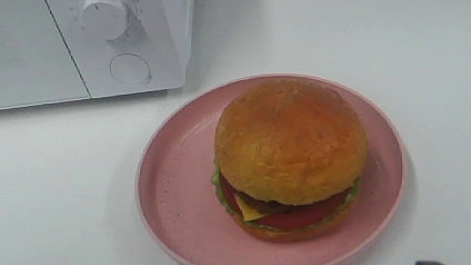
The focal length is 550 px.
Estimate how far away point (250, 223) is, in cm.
38.5
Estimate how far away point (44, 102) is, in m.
0.526
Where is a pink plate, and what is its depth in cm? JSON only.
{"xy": [184, 216], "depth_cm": 43.0}
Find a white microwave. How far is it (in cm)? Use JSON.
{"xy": [11, 11], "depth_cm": 45.1}
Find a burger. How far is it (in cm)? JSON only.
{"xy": [290, 138], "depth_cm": 34.1}
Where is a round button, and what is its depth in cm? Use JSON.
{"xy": [130, 69], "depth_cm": 49.8}
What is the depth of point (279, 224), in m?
0.377
